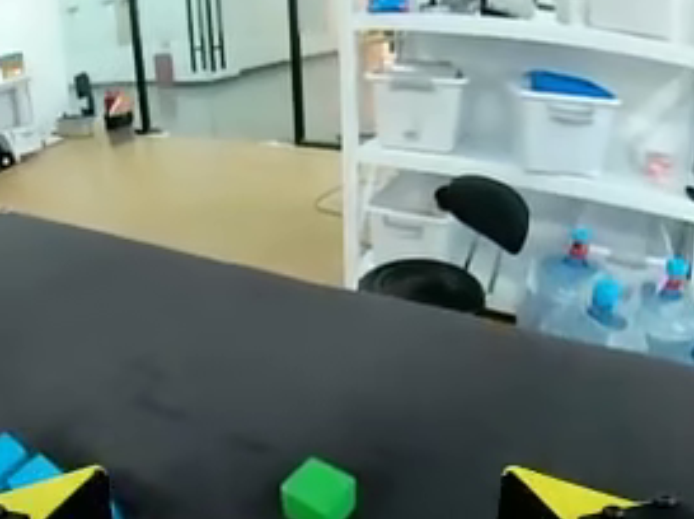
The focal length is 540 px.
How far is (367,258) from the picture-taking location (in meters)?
1.823

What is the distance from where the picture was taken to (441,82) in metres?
1.440

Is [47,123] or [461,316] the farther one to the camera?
[47,123]

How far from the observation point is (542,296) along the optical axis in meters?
1.275

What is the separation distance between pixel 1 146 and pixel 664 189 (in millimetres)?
4129

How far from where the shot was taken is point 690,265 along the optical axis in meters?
1.414

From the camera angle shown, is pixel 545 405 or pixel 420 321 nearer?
pixel 545 405

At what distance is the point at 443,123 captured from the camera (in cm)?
150.3

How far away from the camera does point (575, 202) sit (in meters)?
1.619

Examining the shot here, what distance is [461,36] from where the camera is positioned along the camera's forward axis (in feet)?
5.652

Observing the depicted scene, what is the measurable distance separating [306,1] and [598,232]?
2.514 m

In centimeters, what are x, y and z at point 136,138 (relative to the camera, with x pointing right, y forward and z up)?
(-168.0, 401.4, 98.7)

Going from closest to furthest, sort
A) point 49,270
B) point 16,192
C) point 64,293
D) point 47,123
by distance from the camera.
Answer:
point 64,293 < point 49,270 < point 16,192 < point 47,123

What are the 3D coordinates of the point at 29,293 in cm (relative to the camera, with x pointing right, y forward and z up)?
(-34.7, 51.6, -3.4)

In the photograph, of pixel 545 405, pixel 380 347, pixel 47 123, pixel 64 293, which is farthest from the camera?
pixel 47 123

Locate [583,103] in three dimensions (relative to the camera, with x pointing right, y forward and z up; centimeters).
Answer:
(61.2, 125.8, 40.9)

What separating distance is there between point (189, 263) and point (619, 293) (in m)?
0.911

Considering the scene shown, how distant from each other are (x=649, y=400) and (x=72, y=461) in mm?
430

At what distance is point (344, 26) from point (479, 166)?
559 millimetres

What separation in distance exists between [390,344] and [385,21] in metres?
1.222

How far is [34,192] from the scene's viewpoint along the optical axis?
10.096 ft

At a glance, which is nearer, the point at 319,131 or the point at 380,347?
the point at 380,347

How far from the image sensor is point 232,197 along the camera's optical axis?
2.865 metres
